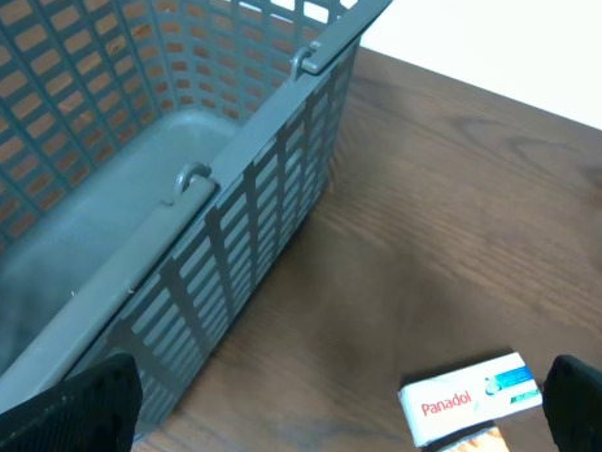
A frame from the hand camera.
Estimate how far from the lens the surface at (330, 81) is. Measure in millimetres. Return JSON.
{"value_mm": 299}
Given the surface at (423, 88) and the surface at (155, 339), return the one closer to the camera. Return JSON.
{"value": "surface at (155, 339)"}
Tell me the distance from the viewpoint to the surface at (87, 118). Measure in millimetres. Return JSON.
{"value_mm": 461}
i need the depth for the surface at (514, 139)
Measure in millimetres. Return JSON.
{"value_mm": 584}
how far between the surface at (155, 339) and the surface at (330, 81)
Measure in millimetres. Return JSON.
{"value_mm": 203}
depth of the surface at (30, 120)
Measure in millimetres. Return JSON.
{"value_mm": 409}
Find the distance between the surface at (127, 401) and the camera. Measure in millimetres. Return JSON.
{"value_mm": 95}
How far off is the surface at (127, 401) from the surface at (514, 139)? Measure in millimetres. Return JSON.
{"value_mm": 621}
